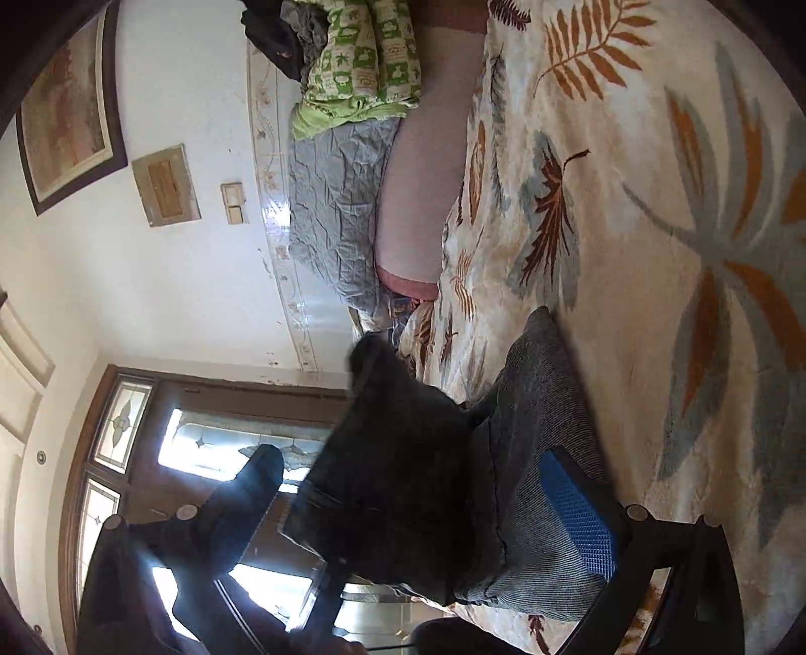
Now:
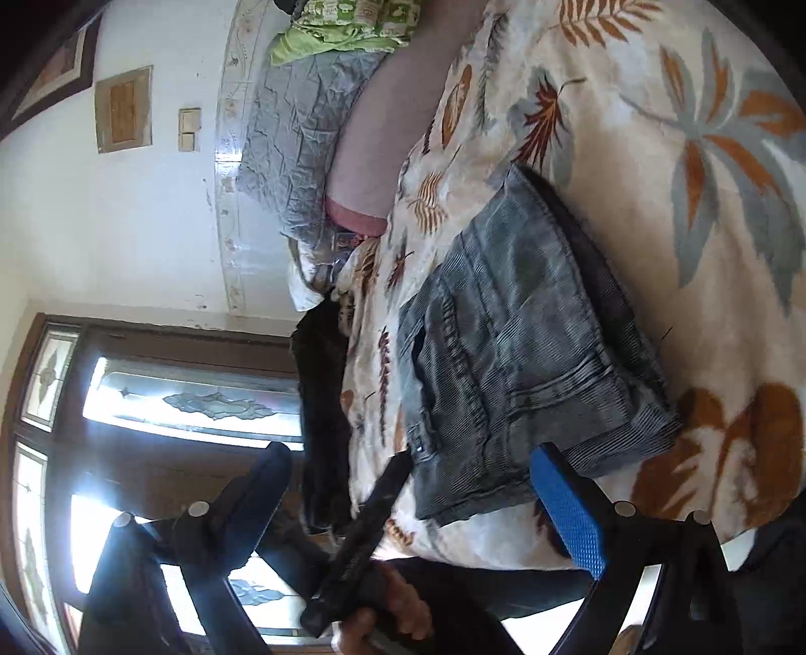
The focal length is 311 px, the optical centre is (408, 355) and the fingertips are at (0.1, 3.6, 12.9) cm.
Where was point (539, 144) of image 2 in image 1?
[550, 243]
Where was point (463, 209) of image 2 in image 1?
[489, 309]
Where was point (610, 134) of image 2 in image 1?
[614, 248]
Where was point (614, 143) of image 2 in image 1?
[618, 263]
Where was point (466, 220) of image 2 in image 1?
[493, 327]
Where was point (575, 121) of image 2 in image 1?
[579, 218]
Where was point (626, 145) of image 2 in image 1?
[630, 268]
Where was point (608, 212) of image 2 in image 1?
[608, 359]
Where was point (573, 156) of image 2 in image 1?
[578, 271]
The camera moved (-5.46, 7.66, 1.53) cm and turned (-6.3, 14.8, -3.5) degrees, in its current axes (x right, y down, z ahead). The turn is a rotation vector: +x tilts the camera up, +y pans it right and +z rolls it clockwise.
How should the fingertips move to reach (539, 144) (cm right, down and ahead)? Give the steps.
Same point in image 1: (550, 243)
Lens distortion: too large to triangulate
Depth ≈ 20.2 cm
Right of the camera ≈ 11.2 cm
Down from the camera ≈ -18.0 cm
From the fingertips = (right, down, depth) − fingertips = (11.2, -18.0, 20.2) − (0.1, 3.6, 12.9) = (11.1, -21.6, 7.3) cm
Between the fingers? no
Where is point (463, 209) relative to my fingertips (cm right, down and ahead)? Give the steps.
Same point in image 1: (489, 309)
Lens distortion: too large to triangulate
Depth ≈ 30.6 cm
Right of the camera ≈ 5.9 cm
Down from the camera ≈ -15.8 cm
From the fingertips = (right, down, depth) − fingertips = (5.9, -15.8, 30.6) − (0.1, 3.6, 12.9) = (5.8, -19.4, 17.7) cm
Between the fingers? no
